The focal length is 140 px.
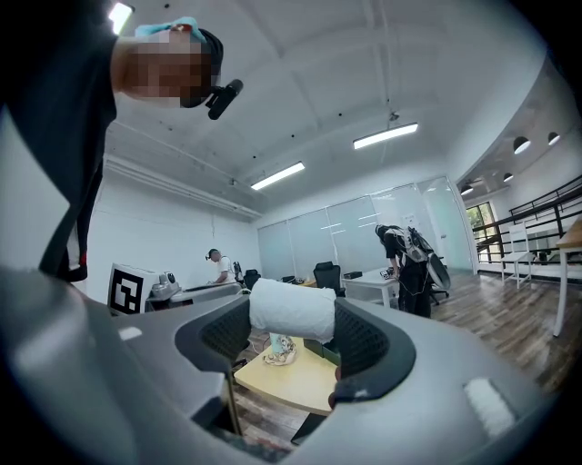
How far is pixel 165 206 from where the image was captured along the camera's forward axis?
214.5 centimetres

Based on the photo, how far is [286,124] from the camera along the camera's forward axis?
7.472 ft

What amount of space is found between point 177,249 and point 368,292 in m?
3.953

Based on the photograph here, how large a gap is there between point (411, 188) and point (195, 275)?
4.876 m

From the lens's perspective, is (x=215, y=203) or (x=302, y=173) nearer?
(x=215, y=203)

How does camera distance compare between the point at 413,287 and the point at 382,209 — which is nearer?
the point at 413,287

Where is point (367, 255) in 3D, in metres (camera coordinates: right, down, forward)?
(1.578, 0.547, 2.647)

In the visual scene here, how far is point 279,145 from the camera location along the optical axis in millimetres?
2763

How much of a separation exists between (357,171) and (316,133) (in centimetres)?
133.6

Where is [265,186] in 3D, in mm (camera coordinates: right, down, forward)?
(-834, -1342, 4101)

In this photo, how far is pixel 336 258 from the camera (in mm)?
2956

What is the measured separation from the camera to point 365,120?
198.5 cm

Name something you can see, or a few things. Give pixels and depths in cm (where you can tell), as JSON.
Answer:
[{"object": "box", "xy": [321, 350], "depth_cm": 45.6}, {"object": "small white roll", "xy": [292, 311]}]

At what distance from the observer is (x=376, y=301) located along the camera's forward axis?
237.8 cm

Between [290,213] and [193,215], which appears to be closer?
[193,215]

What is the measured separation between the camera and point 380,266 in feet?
8.186

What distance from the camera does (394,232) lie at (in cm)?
142.1

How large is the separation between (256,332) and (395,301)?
8.684ft
